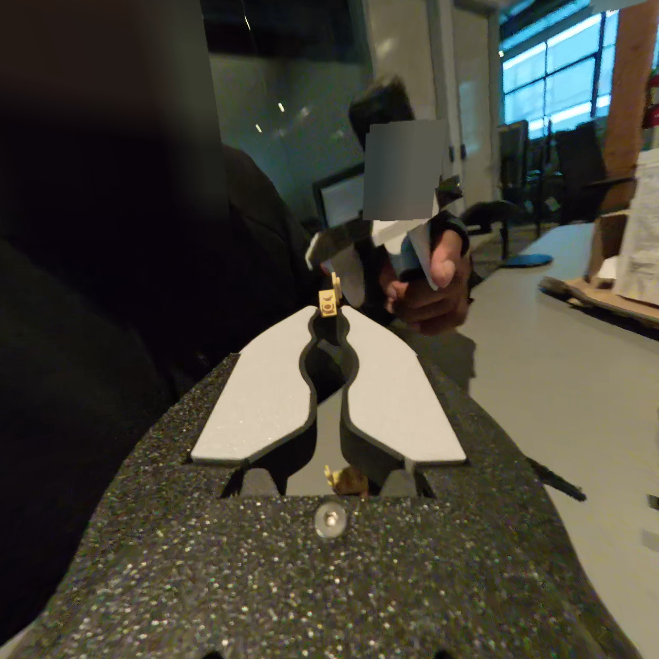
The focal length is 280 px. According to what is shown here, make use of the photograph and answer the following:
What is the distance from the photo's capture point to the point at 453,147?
273.2 cm

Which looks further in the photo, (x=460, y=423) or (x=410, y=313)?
(x=410, y=313)

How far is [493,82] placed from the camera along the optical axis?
3.247 metres

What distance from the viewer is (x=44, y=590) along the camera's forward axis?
208 mm

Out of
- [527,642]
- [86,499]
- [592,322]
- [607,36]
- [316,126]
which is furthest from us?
[607,36]

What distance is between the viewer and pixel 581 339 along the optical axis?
0.265 meters

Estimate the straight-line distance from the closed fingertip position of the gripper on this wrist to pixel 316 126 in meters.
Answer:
2.606

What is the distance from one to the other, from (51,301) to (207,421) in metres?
0.227

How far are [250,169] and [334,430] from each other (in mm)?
330

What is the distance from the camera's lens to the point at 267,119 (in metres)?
1.963

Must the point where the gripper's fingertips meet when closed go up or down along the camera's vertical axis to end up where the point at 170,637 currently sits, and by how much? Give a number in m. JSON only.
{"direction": "down", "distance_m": 0.051}

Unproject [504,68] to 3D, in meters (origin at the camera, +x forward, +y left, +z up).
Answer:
(4.047, -2.560, 3.816)

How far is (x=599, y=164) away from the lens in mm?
1738

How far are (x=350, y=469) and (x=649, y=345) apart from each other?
0.902ft

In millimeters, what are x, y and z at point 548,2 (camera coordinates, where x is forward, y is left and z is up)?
(3304, -2619, 3903)

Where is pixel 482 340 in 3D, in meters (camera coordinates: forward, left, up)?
(0.306, -0.169, -0.013)

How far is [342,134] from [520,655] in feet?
9.398

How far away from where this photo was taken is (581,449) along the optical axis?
0.173 metres

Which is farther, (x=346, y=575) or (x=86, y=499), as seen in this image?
(x=86, y=499)

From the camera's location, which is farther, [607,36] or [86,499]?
[607,36]

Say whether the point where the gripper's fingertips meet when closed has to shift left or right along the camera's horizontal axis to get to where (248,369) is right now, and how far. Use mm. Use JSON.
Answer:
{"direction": "left", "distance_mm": 26}

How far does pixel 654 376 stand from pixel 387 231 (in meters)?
0.239

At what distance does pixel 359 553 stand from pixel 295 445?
28mm

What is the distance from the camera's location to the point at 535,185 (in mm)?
2174

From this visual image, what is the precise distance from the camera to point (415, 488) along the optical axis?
59 mm

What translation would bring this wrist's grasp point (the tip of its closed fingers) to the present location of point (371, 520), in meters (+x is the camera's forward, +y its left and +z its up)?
(-0.094, -0.008, -0.044)

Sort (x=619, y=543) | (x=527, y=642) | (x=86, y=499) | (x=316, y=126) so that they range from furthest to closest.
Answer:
(x=316, y=126) > (x=86, y=499) > (x=619, y=543) > (x=527, y=642)
